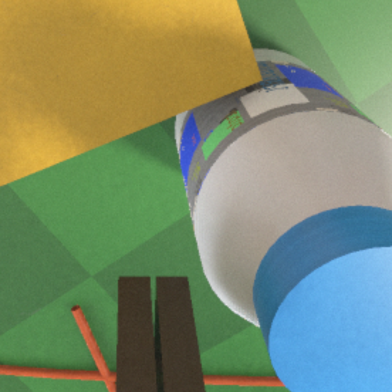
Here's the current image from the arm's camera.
<question>please estimate depth for point (213,139)
Answer in m. Answer in JSON.</question>
<answer>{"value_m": 0.130}</answer>
<question>In this picture, how far from the camera is the block near (40,50)? Answer in m. Answer in JSON.</question>
<answer>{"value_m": 0.126}</answer>
<question>What is the Euclidean distance between the bottle near (324,240) and the block near (40,50)? Answer in m. Answer in JSON.</question>
<answer>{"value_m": 0.072}</answer>
<question>Which is the more faraway one, point (348,93) or the bottle near (324,240)? Answer in JSON.</question>
<answer>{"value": "point (348,93)"}</answer>
<question>Report the depth value at point (249,5). Answer in m. Answer in JSON.</question>
<answer>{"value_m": 0.166}</answer>
<question>Give me the range from the camera to point (81,281). Answer in m. Answer in JSON.</question>
<answer>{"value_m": 0.197}</answer>
<question>Need depth of point (21,220) from the camera. Answer in m. Answer in JSON.</question>
<answer>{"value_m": 0.186}</answer>
<question>What's the camera depth reading for point (115,317)? Answer in m. Answer in JSON.</question>
<answer>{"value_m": 0.204}</answer>
